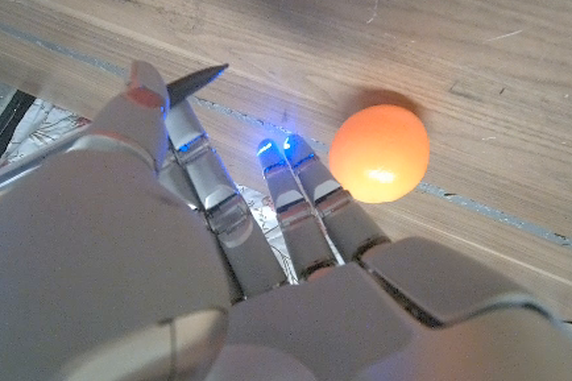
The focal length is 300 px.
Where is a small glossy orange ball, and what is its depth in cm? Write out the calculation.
Pixel: (378, 150)
Opposite edges: (348, 119), (415, 187)
Span in the image = √((415 − 348)² + (187 − 119)²) = 95 px
Real span ≈ 7.0 cm
Depth = focal length × real span ÷ span in the image = 300 × 7.0 ÷ 95 = 22.1 cm
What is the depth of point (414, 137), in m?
0.217
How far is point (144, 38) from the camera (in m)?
0.309
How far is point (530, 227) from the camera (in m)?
0.314
